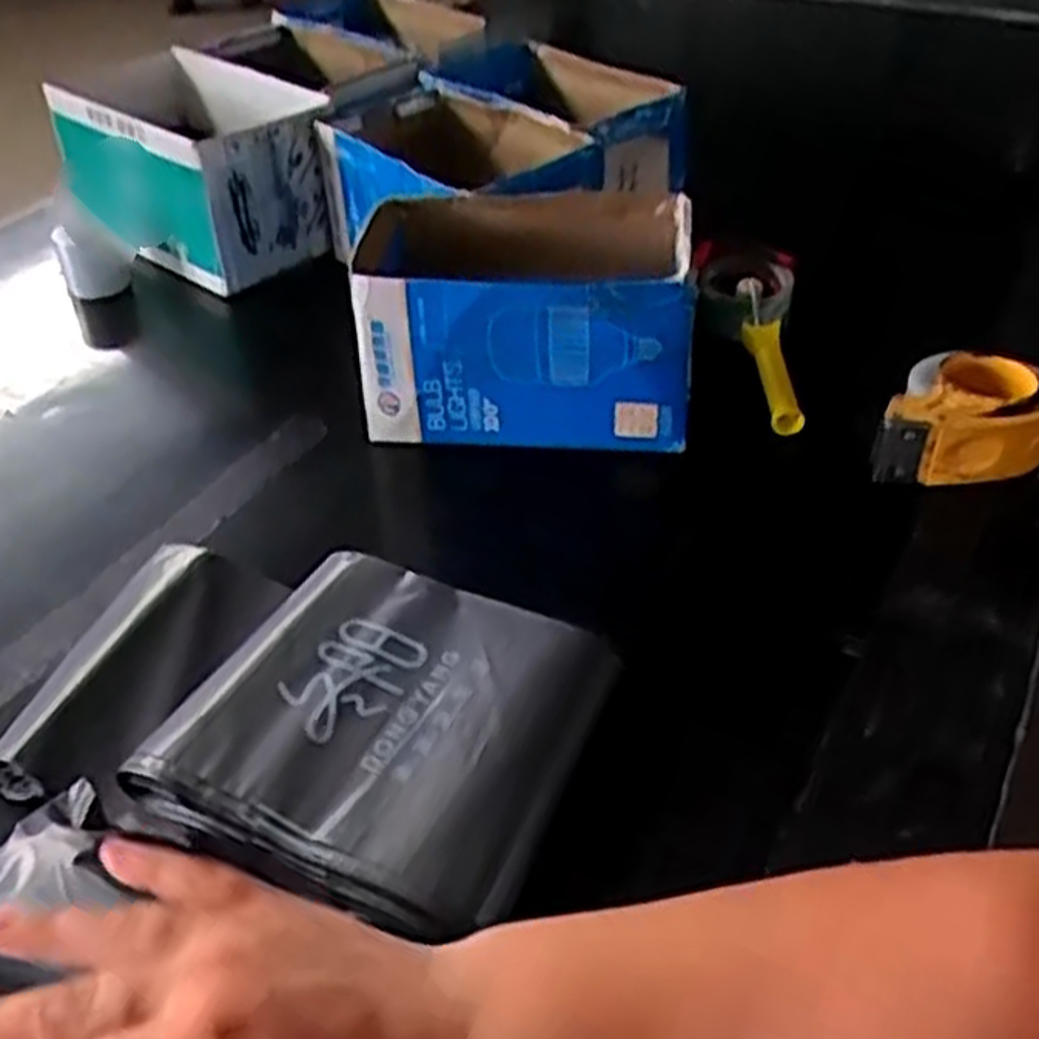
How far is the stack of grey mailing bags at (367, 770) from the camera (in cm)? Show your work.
Edges: (127, 756), (513, 905)
Actual span ≈ 25.1 cm
Span in the image = √((513 − 127)² + (905 − 756)²) = 414 px
Focal length ≈ 1100 px
Distance = focal length × actual span / span in the image = 1100 × 25.1 / 414 = 66.7 cm
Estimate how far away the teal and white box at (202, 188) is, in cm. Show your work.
Edges: (45, 103), (330, 103)
Actual span ≈ 31.5 cm
Span in the image = 330 − 45 = 285 px
Distance = focal length × actual span / span in the image = 1100 × 31.5 / 285 = 121.6 cm
